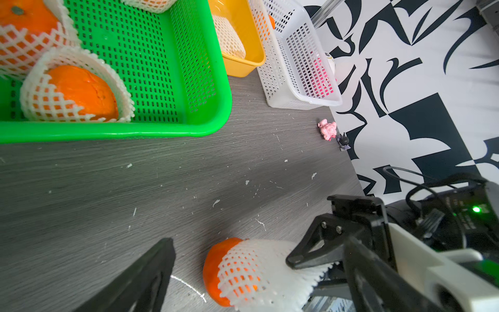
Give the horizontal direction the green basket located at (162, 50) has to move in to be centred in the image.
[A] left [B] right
B
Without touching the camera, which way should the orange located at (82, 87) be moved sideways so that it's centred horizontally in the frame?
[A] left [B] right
B
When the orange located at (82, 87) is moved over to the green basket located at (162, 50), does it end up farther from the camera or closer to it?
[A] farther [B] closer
A
